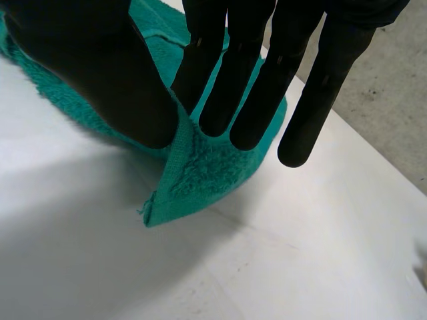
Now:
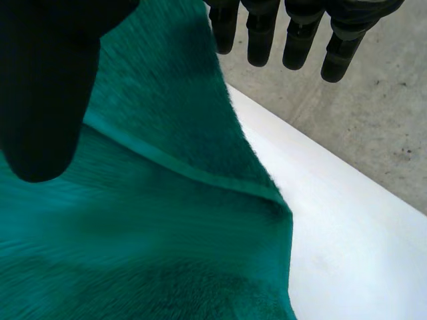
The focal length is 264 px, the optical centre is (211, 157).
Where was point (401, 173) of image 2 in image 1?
[363, 111]
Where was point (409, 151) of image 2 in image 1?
[374, 92]
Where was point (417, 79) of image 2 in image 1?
[396, 25]
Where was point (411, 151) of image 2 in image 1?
[375, 92]
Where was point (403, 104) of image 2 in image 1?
[378, 48]
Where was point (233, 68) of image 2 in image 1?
out of view
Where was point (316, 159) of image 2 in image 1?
[295, 90]
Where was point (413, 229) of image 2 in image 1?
[360, 153]
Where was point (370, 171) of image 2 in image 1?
[339, 108]
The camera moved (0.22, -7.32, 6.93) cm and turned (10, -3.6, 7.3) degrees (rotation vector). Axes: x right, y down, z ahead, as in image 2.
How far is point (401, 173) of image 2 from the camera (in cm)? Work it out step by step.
In image 1: (363, 111)
Lens distortion: small
Corrected for the turn = (363, 111) rotated by (-10, 3.6, -7.3) degrees = (378, 136)
Disparity in y = 136 - 173 = -37 px
Pixels from centre = 136 - 157 = -21 px
Depth = (focal length * move down - pixels from centre * move ahead) / disparity = (264 * (-7.32) - (-21) * 6.93) / (-37) = (-1932.48 - (-145.53)) / (-37) = -1786.95 / (-37) = 48.3 cm
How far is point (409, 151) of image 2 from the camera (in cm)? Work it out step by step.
In image 1: (374, 92)
Lens distortion: small
Corrected for the turn = (374, 92) rotated by (-10, 3.6, -7.3) degrees = (385, 116)
Disparity in y = 116 - 151 = -35 px
Pixels from centre = 116 - 157 = -41 px
Depth = (focal length * move down - pixels from centre * move ahead) / disparity = (264 * (-7.32) - (-41) * 6.93) / (-35) = (-1932.48 - (-284.13)) / (-35) = -1648.35 / (-35) = 47.1 cm
